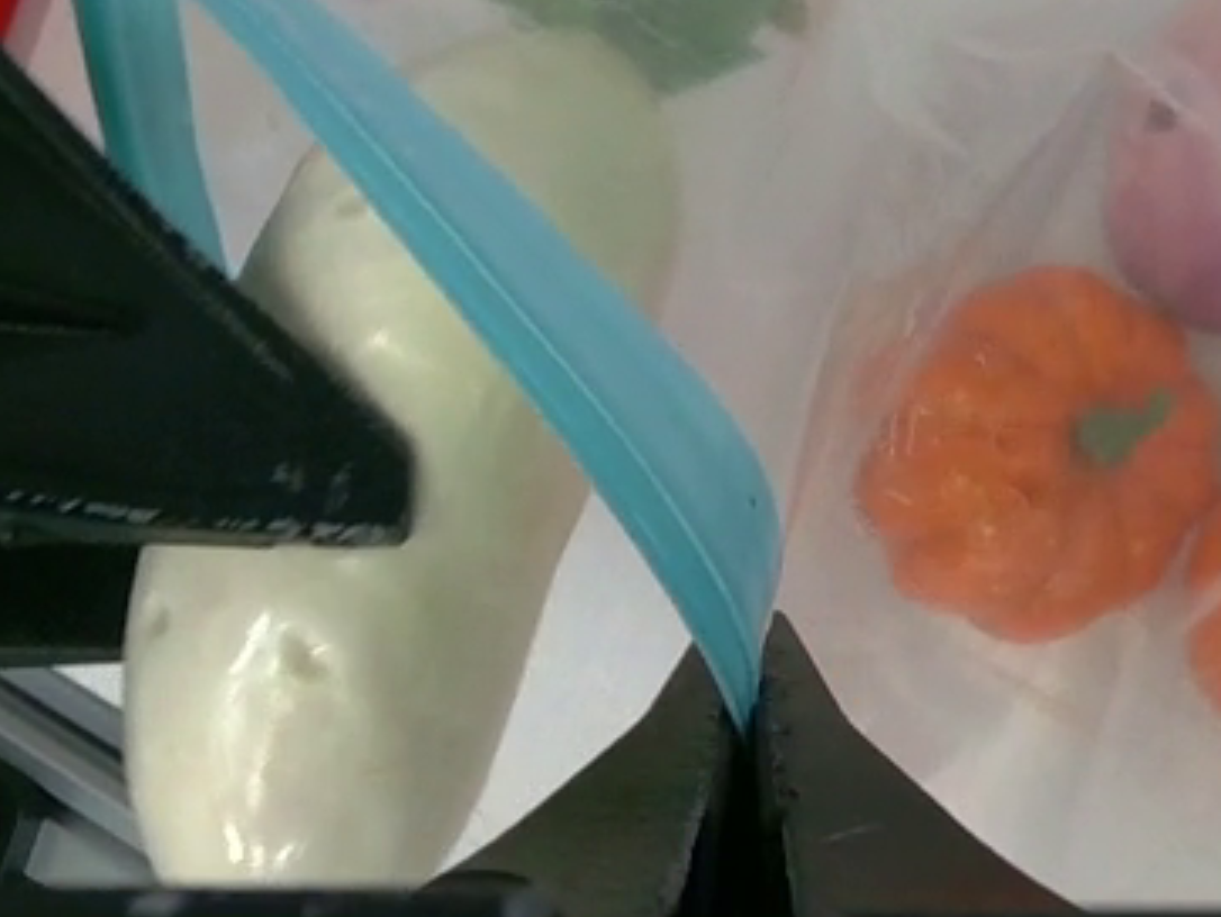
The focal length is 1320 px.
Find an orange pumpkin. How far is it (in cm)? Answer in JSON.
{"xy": [1043, 463], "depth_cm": 29.6}
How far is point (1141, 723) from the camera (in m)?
0.33
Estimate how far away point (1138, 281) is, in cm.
30.6
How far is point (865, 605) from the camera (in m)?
0.34
